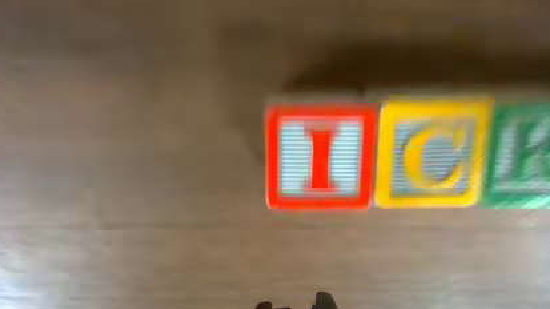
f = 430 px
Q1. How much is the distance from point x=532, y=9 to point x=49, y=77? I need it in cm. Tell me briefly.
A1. Just about 15.0 cm.

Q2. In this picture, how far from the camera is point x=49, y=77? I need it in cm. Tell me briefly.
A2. Its depth is about 13.9 cm.

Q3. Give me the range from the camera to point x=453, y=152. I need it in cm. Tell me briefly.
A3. It's about 11.1 cm away.

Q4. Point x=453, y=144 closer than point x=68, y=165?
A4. Yes

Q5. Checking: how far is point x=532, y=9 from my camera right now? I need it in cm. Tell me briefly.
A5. That's 12.9 cm.

